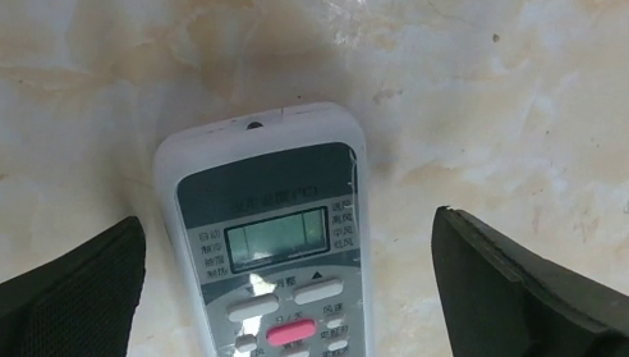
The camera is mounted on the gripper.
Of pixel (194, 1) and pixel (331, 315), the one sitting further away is pixel (331, 315).
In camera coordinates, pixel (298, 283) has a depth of 15 centimeters.
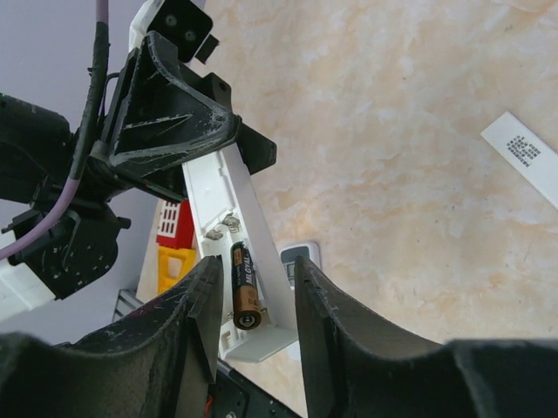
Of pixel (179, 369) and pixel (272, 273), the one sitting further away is pixel (272, 273).
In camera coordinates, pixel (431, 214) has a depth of 37 centimeters.
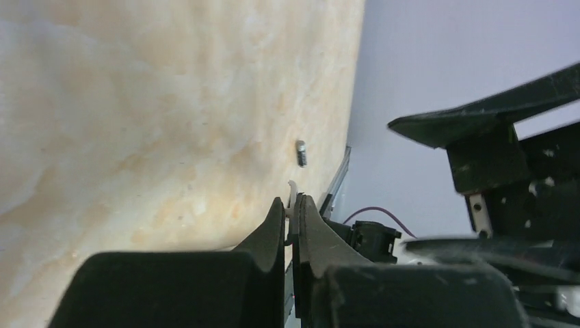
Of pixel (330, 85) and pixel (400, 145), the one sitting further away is pixel (400, 145).
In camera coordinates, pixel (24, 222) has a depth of 10 centimeters.
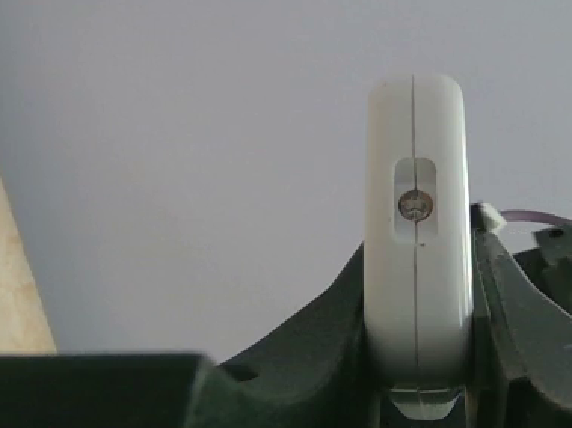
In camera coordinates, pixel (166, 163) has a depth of 82 centimeters.
